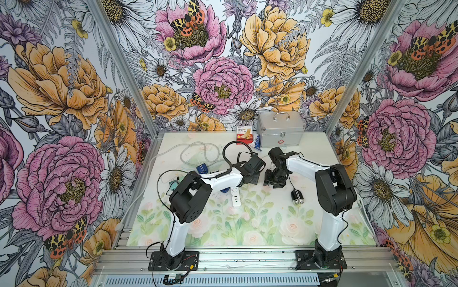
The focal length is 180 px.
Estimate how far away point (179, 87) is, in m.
1.026
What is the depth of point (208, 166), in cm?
106.7
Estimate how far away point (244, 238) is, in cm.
81.3
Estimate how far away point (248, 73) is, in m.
0.960
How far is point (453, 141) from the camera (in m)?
0.560
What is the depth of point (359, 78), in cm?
94.8
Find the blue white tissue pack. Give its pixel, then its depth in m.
(256, 144), 1.121 m
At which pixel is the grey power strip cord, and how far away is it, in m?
(171, 150), 1.143 m
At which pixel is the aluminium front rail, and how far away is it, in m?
(209, 260), 0.770 m
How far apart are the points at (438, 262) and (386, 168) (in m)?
0.354
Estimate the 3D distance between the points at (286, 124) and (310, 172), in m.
0.528
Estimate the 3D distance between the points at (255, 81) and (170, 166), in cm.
68.1
